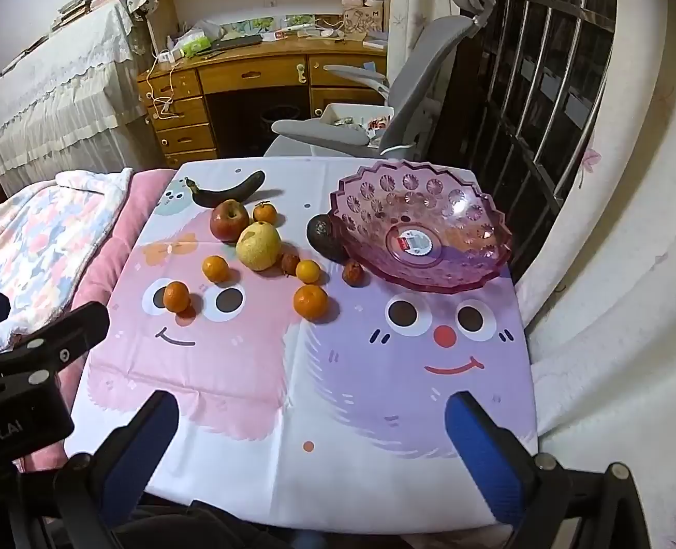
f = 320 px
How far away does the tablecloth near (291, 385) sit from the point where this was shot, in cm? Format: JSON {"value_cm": 36.1}
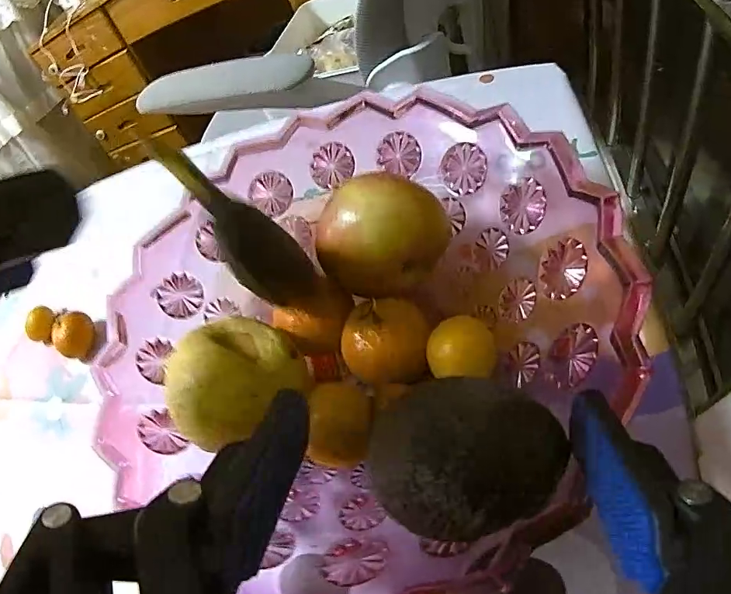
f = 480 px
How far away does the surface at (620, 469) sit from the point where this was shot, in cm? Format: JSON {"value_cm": 7.7}
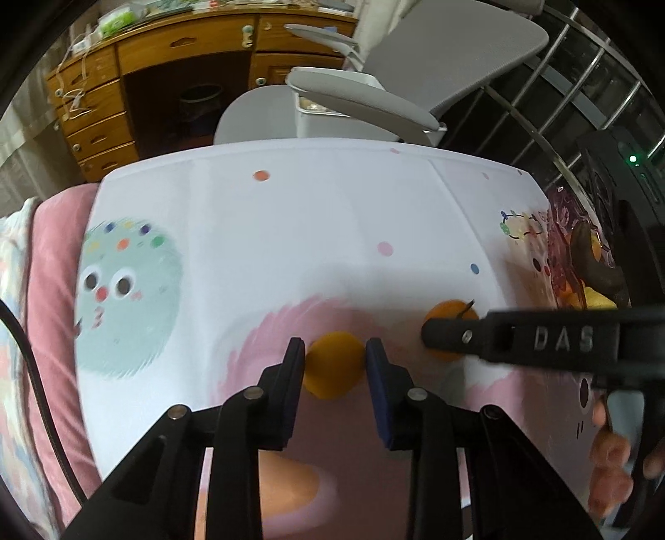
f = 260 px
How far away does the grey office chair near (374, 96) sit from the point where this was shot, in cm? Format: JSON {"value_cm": 26.3}
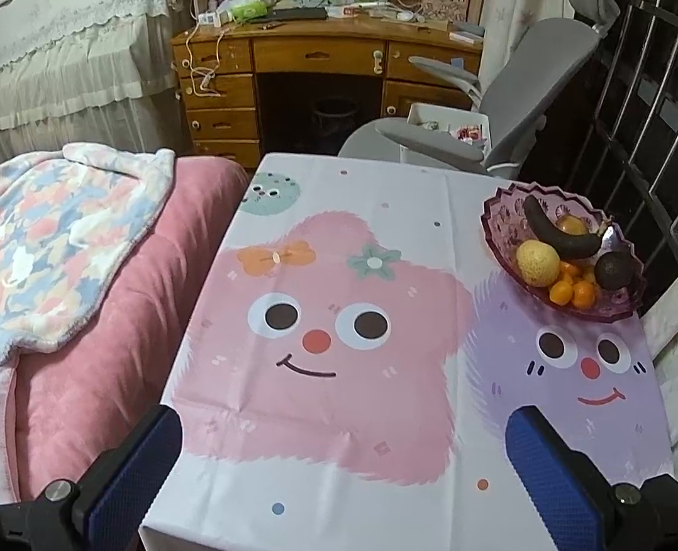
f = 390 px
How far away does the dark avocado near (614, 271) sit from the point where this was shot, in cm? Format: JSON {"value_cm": 43.7}
